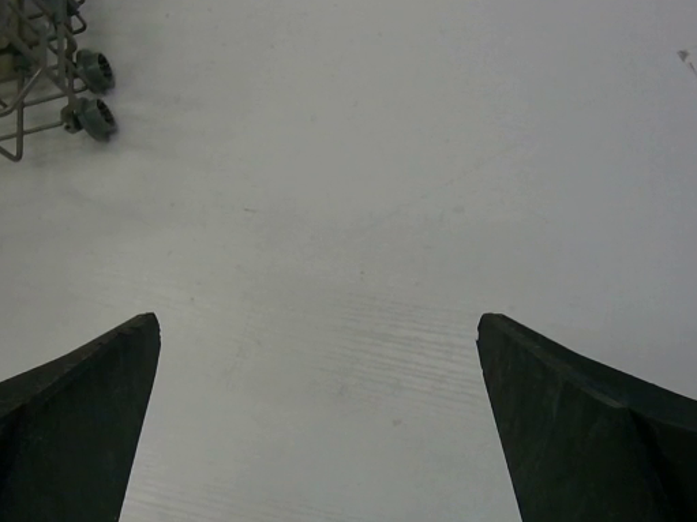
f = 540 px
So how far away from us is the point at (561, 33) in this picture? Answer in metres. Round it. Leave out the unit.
0.42
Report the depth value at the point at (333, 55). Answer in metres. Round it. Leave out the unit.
0.43
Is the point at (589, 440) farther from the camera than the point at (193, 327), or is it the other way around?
point at (193, 327)
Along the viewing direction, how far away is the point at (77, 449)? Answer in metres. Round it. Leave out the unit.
0.10
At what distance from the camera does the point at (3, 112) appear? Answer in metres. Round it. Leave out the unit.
0.37
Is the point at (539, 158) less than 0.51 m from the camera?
Yes.
